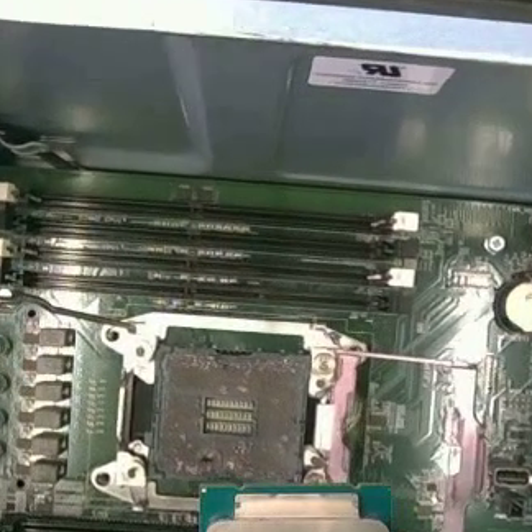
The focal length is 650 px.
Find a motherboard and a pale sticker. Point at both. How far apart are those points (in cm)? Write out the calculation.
Motherboard: at (82, 348), depth ~ 25.2 cm
Pale sticker: at (334, 73), depth ~ 14.3 cm
Offset in the image plane ~ 10.6 cm
Depth offset = 25.2 - 14.3 = 10.9 cm
Straight-line distance = sqrt(offset in the image plane**2 + depth offset**2) = sqrt(10.6**2 + 10.9**2) = 15.2 cm
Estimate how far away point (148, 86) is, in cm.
16.2
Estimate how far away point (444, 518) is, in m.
0.26
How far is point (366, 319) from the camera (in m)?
0.26
